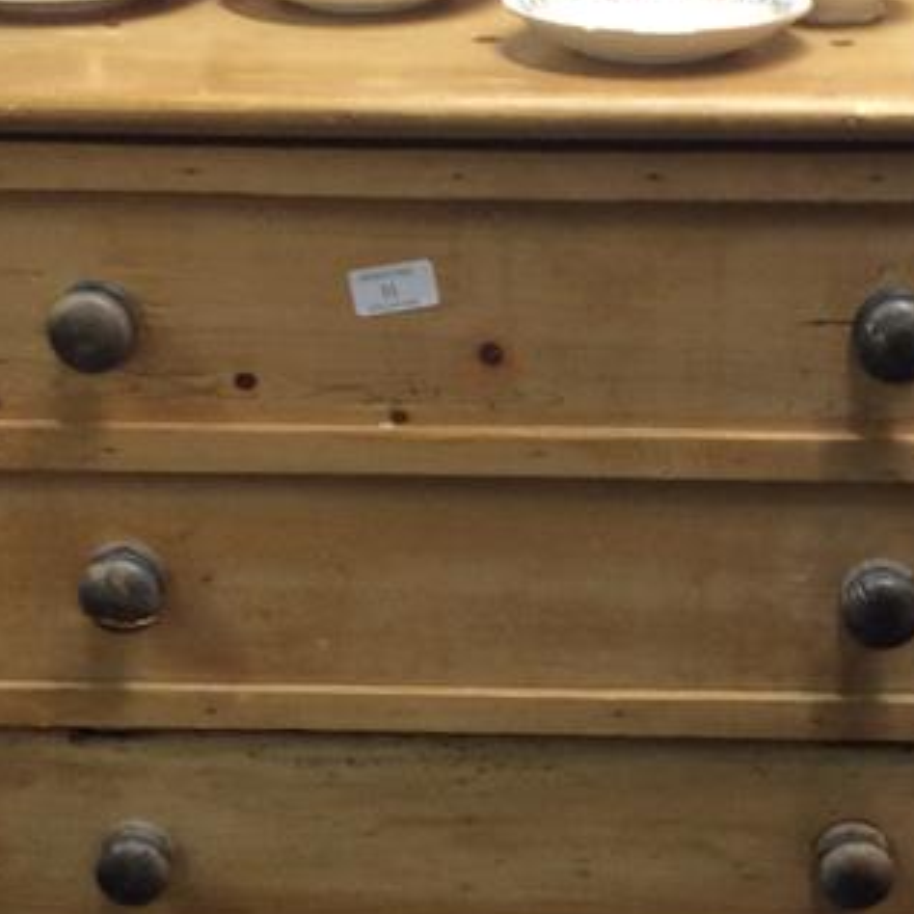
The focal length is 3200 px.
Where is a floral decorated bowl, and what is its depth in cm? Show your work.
Position in the image: (655, 10)
Endpoints: (501, 1), (808, 10)
Size in pixels = √((808 - 501)² + (10 - 1)²) = 307 px
Actual size ≈ 14.7 cm
Distance = focal length · actual size / size in pixels = 3200 · 14.7 / 307 = 153.2 cm
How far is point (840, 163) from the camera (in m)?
1.472
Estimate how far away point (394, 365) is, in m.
1.523
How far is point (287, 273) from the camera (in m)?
1.510
